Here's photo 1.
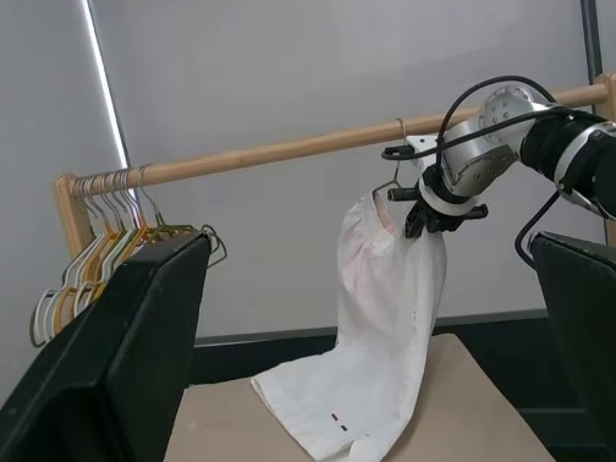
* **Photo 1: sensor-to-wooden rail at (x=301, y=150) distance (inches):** 28
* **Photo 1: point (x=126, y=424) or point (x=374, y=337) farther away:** point (x=374, y=337)
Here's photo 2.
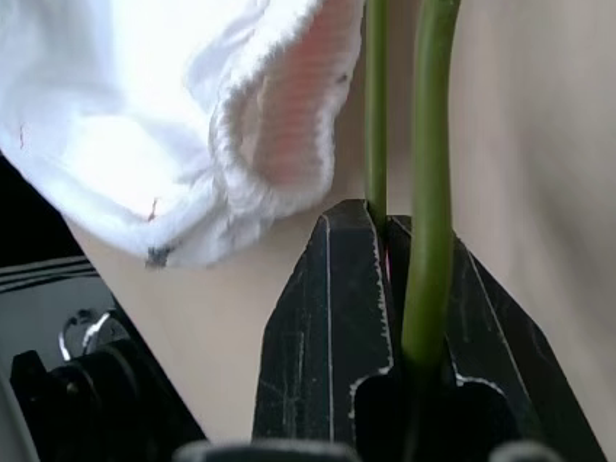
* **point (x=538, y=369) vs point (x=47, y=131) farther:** point (x=47, y=131)
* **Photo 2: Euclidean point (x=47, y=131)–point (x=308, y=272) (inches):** 8
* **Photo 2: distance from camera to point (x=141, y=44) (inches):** 8
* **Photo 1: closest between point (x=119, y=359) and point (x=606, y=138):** point (x=119, y=359)
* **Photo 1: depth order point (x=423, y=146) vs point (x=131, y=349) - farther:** point (x=423, y=146)
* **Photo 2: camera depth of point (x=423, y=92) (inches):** 2
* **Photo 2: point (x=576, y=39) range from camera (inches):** 4
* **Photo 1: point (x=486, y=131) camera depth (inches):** 17
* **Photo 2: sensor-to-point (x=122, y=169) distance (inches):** 8
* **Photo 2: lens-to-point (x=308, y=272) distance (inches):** 3
